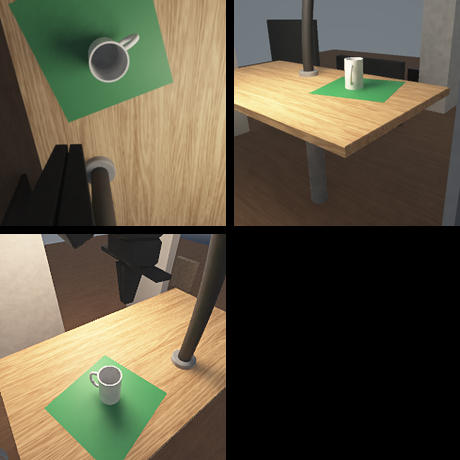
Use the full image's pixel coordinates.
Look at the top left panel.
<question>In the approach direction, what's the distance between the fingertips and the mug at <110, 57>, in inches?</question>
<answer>14.2 in ahead.</answer>
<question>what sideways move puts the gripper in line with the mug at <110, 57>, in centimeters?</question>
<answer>It's 6.6 cm to the right.</answer>
